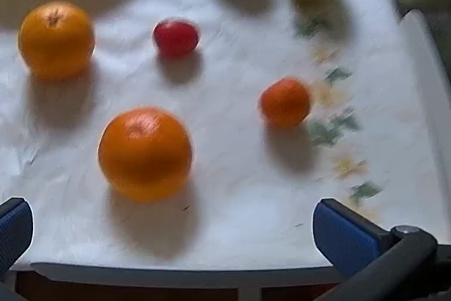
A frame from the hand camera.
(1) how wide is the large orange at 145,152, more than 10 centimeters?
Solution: no
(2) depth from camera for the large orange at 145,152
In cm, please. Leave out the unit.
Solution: 24
